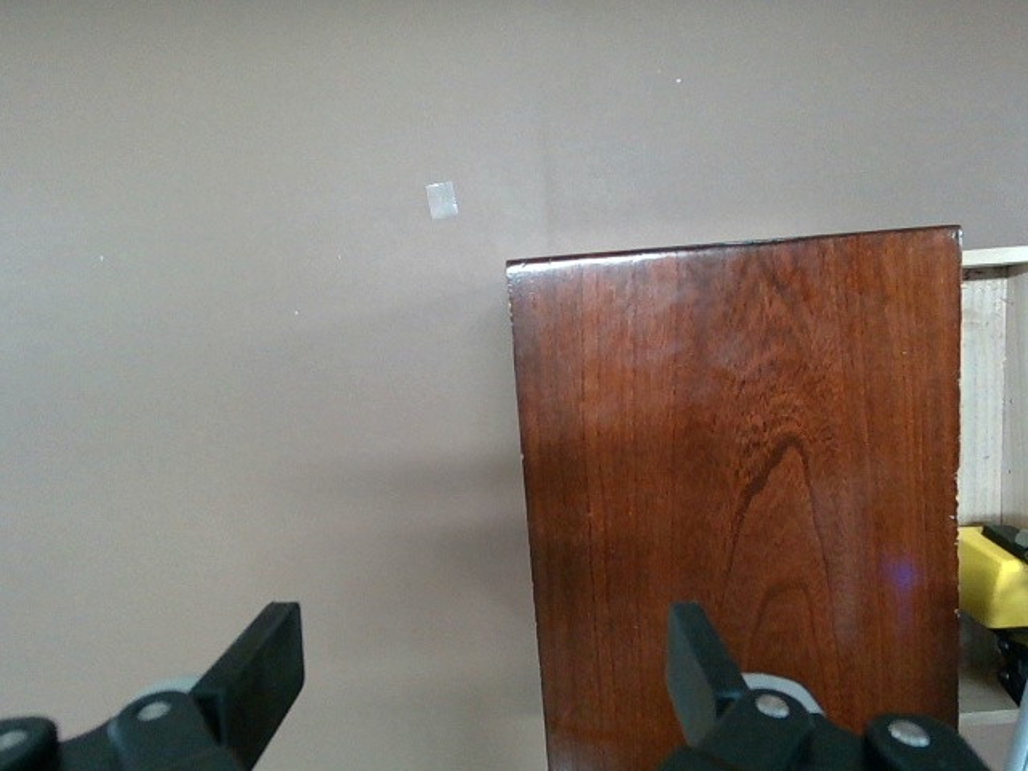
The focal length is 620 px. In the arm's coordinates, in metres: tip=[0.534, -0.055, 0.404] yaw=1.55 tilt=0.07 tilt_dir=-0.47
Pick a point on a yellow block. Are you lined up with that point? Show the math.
Yellow block: at (993, 577)
Where the gripper would land: (521, 392)
Gap right in the image ≈ 0.310 m
Gap up in the image ≈ -0.098 m
Image right, in the arm's axes = (cos(yaw), sin(yaw)) = (cos(1.55), sin(1.55)) = (0.021, 1.000)
Image up, in the arm's axes = (-sin(yaw), cos(yaw)) = (-1.000, 0.021)
Move = gap right × image right + gap up × image up = 0.310 × (0.021, 1.000) + (-0.098) × (-1.000, 0.021) = (0.105, 0.308) m
Goal = tip + move = (0.534, -0.055) + (0.105, 0.308) = (0.639, 0.253) m
Distance to move = √(0.105² + 0.308²) = 0.325 m
Lined up (within 0.02 m)? 0.325 ≥ 0.02, so no
